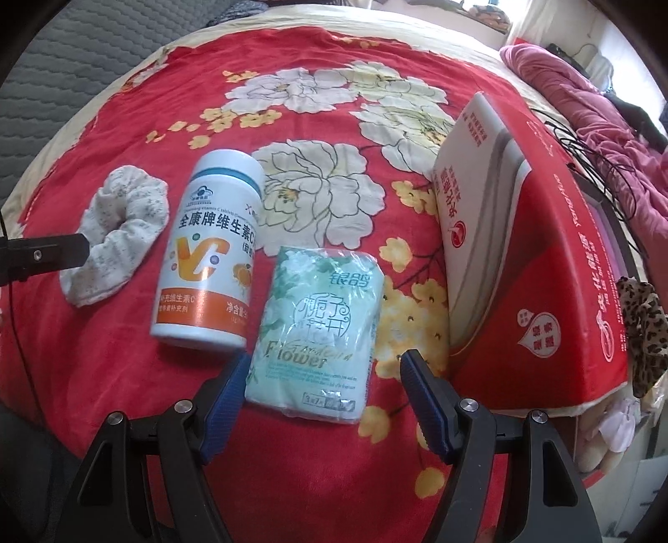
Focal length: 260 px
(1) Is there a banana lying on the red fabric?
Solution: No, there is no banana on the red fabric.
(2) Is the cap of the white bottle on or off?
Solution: On, closed
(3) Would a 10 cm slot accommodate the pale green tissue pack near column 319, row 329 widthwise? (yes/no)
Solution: Yes
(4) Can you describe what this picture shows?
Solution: Two black gripper fingers reach over a red floral cloth holding a white scrunchie, a vitamin bottle, a small pale green tissue pack and a large red and white package.
